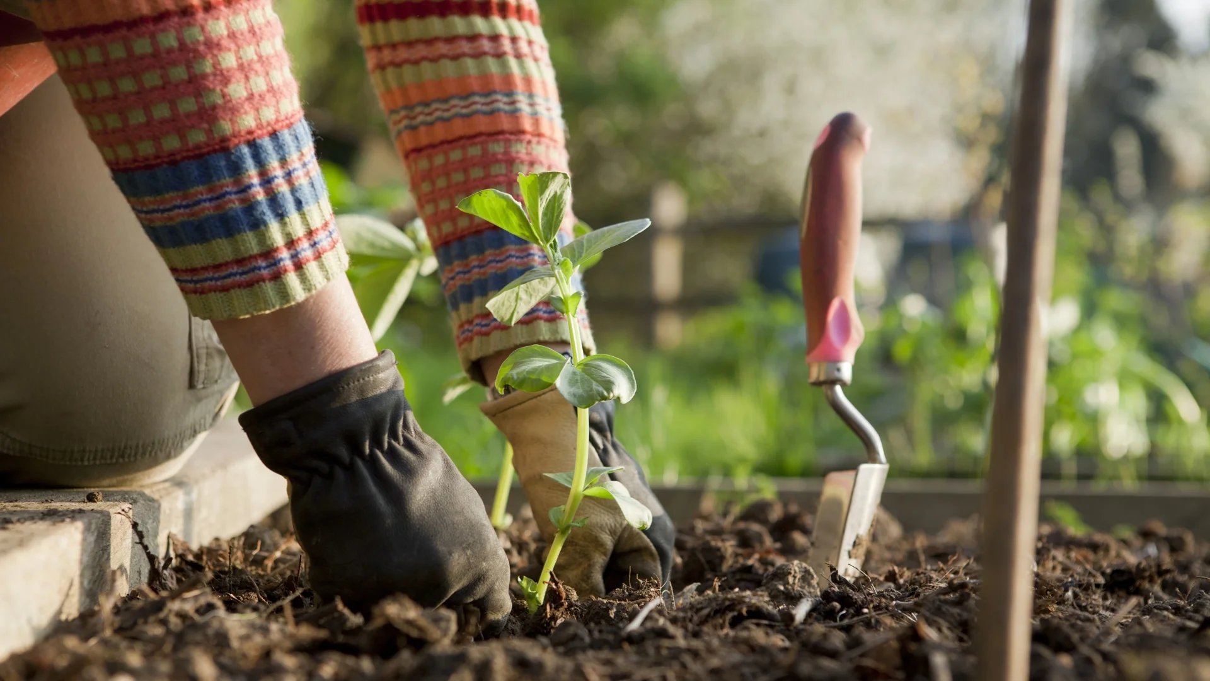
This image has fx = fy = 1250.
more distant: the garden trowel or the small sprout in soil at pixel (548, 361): The garden trowel
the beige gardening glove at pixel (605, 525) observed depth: 618 millimeters
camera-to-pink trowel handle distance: 666 millimeters
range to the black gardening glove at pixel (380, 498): 540 millimeters
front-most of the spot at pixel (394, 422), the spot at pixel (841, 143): The spot at pixel (394, 422)
